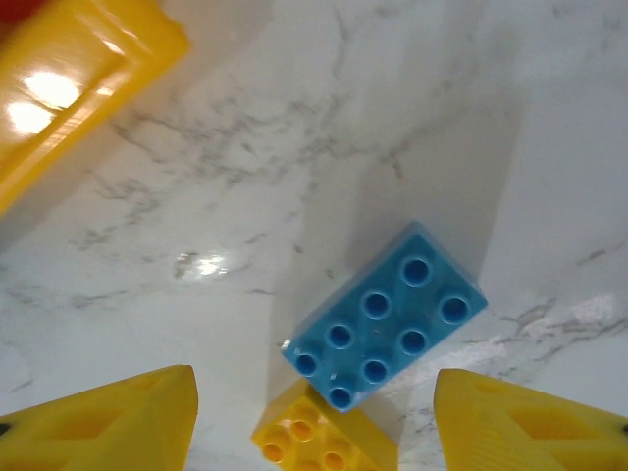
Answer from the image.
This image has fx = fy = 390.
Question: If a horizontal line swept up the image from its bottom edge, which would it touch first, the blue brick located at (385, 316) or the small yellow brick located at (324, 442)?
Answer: The small yellow brick

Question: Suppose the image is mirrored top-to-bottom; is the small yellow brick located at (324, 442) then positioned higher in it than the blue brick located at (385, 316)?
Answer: Yes

